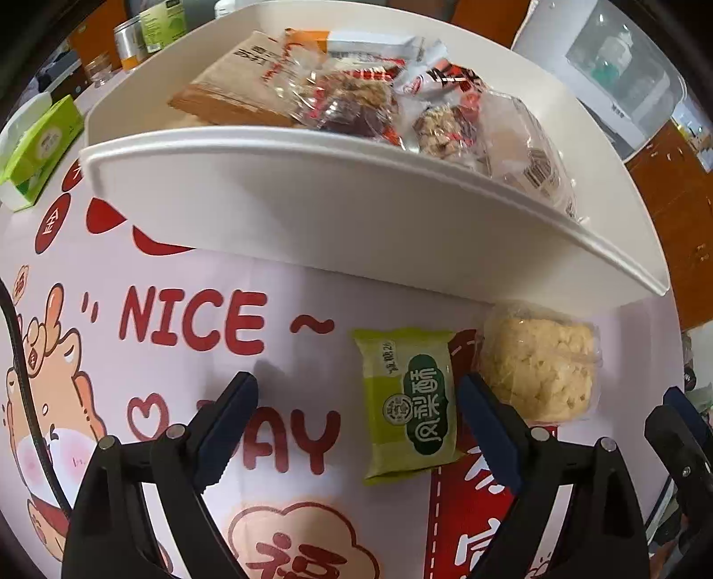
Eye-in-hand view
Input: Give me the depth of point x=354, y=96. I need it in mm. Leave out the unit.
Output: 112
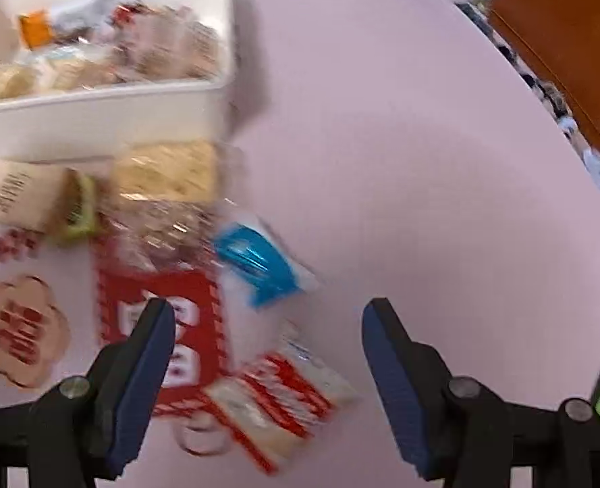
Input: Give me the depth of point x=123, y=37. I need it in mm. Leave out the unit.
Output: 378
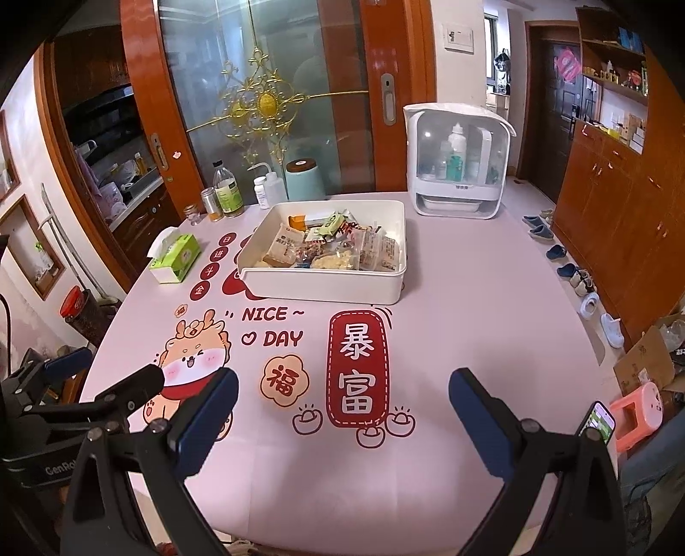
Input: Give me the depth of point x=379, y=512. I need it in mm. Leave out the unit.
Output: 244
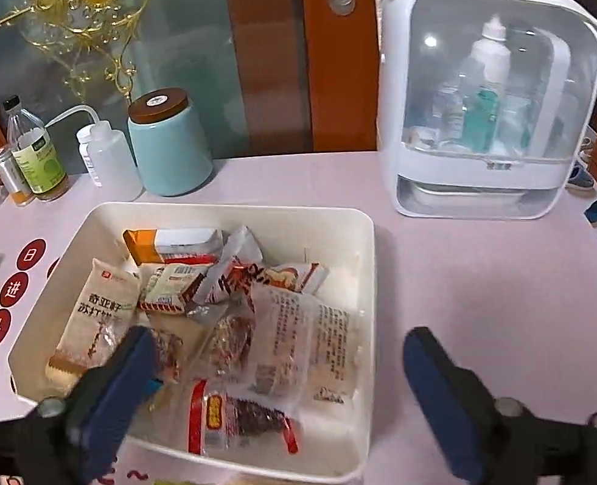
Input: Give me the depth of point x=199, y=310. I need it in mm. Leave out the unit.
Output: 358
